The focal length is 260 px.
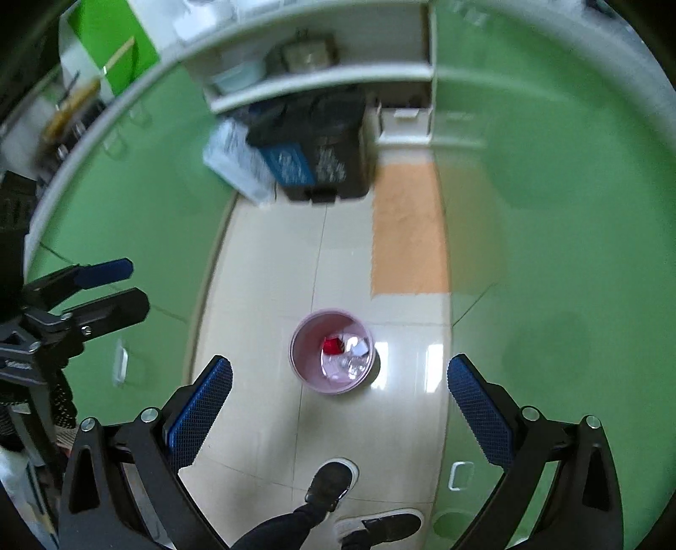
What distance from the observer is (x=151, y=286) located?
0.69 meters

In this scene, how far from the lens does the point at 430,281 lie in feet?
2.76

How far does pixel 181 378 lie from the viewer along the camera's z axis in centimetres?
82.1

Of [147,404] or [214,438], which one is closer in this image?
[147,404]

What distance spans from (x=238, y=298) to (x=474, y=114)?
0.96 m

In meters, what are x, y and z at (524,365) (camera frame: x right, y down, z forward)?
(0.229, 0.097, 0.254)

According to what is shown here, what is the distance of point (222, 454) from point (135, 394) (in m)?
0.39

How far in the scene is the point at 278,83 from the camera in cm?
80.1

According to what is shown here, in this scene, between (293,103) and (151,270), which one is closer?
(151,270)

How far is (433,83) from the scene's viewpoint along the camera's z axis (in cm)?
69.4

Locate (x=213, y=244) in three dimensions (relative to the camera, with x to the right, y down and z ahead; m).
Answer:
(-0.551, -0.183, 1.017)

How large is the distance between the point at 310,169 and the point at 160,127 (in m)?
0.58

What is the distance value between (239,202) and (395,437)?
1183 millimetres

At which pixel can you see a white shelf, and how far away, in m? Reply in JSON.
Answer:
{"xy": [320, 80], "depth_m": 0.752}

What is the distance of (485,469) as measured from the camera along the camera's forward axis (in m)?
0.30

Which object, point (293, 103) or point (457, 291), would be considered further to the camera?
point (293, 103)

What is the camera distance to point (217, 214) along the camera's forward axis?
3.348 feet

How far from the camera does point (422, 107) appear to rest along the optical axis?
0.87 meters
